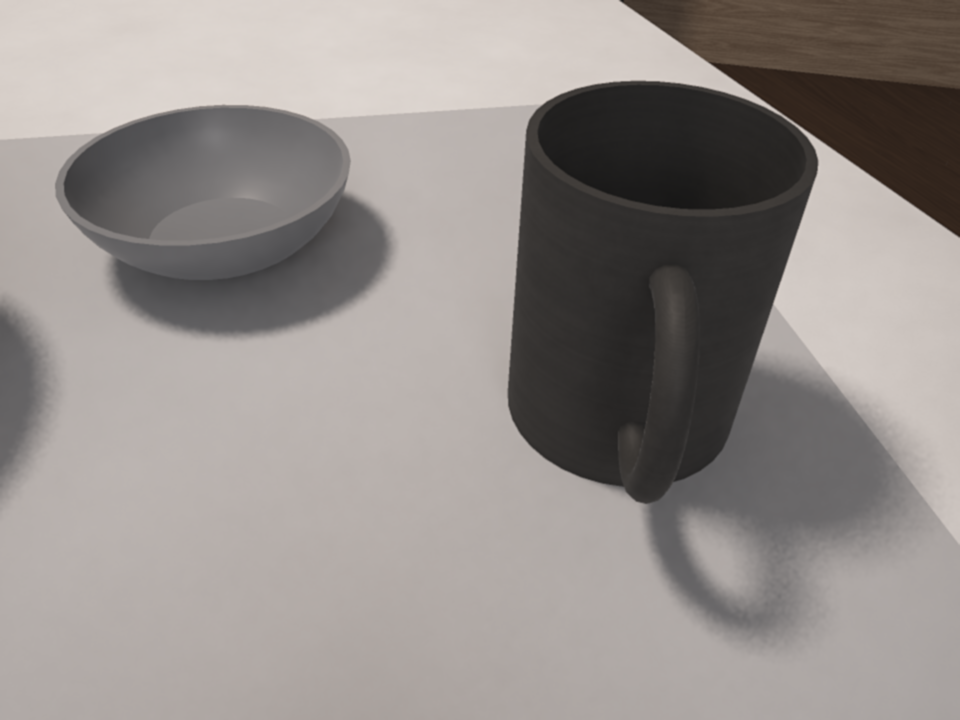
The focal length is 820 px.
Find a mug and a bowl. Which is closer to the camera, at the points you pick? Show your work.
Mug: pixel (640, 252), depth ~ 19.7 cm
Bowl: pixel (205, 189), depth ~ 36.3 cm
Comparison: 19.7 < 36.3
Answer: mug
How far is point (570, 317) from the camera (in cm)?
21.9
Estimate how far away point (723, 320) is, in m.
0.21
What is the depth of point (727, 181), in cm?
25.0
